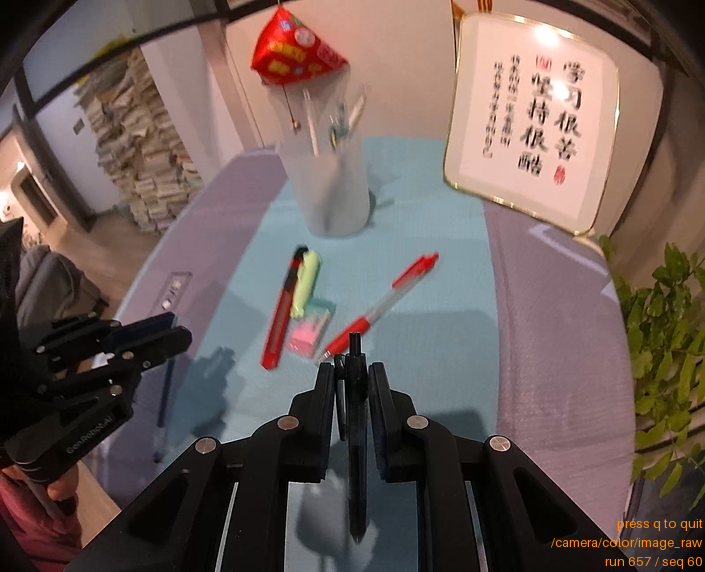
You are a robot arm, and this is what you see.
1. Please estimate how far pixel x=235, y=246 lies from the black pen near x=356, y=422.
24.8 centimetres
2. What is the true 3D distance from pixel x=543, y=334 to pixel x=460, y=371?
8.1 centimetres
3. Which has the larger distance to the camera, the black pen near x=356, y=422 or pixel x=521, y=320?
pixel x=521, y=320
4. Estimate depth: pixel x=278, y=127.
60.8 centimetres
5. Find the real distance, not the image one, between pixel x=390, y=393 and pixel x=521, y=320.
15.7 centimetres
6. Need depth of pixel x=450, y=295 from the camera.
21.2 centimetres
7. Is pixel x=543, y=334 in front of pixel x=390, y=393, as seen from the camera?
no
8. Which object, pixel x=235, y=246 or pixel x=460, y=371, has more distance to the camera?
pixel x=235, y=246
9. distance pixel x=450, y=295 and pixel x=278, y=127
67.0 centimetres
